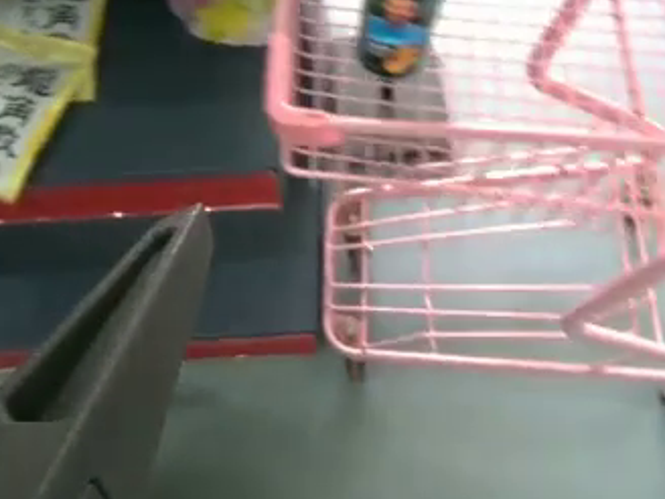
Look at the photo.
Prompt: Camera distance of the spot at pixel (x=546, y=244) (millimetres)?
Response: 1215 millimetres

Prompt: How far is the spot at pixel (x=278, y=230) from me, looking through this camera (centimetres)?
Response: 109.8 centimetres

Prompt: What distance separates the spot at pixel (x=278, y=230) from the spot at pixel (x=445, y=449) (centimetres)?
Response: 45.3 centimetres

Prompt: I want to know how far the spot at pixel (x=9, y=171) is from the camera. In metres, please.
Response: 0.692 metres

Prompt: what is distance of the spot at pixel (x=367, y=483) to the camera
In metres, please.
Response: 1.071 metres

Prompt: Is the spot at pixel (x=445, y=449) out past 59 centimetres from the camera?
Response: Yes

